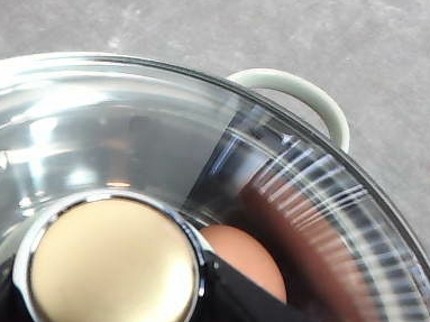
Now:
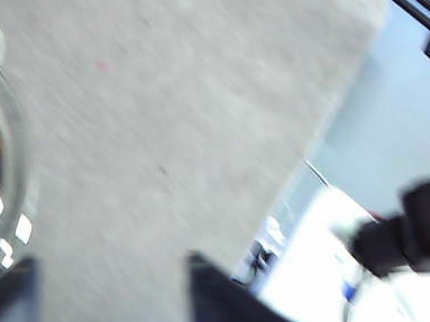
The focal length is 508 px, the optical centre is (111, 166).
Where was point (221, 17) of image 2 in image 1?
out of view
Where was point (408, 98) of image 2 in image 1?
out of view
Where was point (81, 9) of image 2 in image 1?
[392, 93]
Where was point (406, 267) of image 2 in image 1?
out of view
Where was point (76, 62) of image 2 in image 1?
[397, 164]
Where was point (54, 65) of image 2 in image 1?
[365, 169]
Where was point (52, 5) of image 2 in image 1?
[351, 89]
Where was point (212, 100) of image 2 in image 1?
out of view
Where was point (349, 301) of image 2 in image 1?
out of view
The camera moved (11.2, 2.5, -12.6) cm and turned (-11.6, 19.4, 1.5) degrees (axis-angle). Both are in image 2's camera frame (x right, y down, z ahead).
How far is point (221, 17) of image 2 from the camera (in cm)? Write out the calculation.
Same point in image 1: out of view, so can't triangulate
Depth ≈ 64.7 cm
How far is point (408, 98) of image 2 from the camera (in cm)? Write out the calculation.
Same point in image 1: out of view, so can't triangulate
Depth ≈ 193.0 cm
